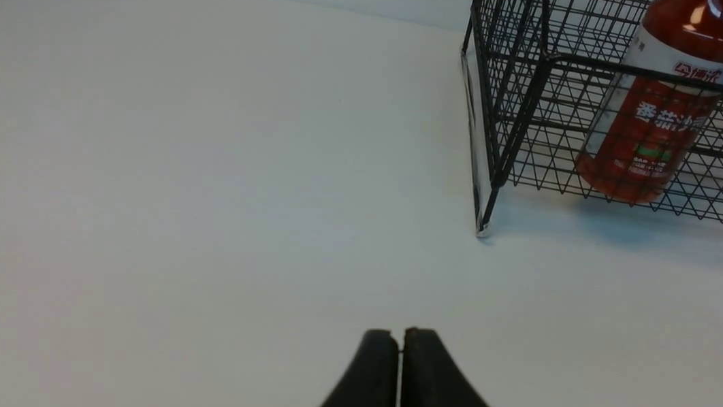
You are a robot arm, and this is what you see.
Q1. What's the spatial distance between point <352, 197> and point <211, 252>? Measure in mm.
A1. Straight line: 90mm.

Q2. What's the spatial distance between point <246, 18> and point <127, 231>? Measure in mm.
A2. Straight line: 264mm.

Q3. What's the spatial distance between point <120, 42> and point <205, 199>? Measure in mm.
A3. Straight line: 183mm.

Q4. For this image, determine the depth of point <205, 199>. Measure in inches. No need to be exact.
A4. The camera is 13in from point <205, 199>.

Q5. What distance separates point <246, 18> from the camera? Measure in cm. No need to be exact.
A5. Its depth is about 52cm.

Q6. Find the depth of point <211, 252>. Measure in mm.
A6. I'd estimate 313mm.

